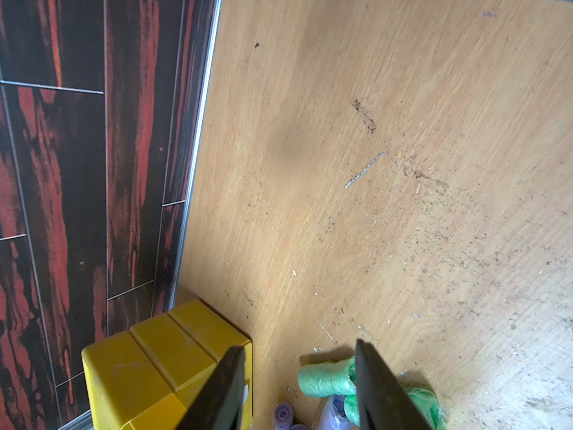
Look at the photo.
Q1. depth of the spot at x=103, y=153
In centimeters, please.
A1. 46.2

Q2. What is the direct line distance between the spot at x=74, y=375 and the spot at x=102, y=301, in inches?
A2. 9.2

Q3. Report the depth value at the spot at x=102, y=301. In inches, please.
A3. 25.0

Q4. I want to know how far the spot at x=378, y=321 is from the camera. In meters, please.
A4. 0.325

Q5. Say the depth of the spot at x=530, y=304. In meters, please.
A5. 0.222

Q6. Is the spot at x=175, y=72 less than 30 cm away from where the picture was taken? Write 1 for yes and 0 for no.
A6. 0

